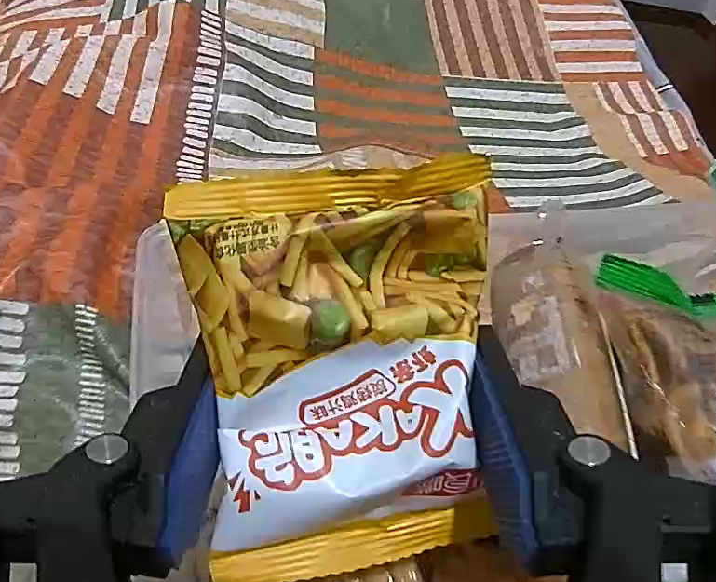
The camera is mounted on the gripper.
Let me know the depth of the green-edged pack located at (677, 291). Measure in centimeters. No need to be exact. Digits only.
16

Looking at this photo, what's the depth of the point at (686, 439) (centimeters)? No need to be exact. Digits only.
13

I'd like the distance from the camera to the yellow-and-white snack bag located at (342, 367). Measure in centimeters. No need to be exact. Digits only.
11

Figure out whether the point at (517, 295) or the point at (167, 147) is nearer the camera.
point at (517, 295)

